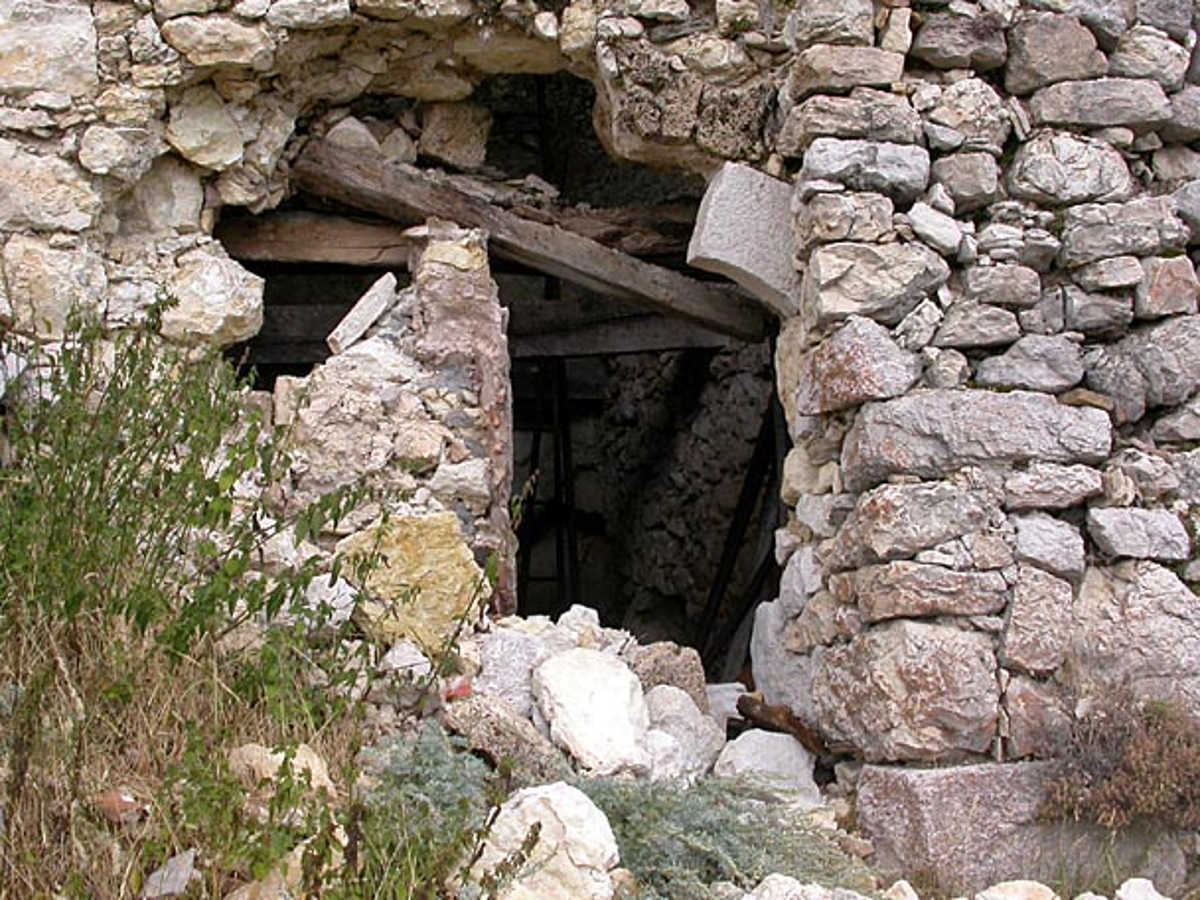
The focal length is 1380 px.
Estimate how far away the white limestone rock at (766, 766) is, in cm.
407.4
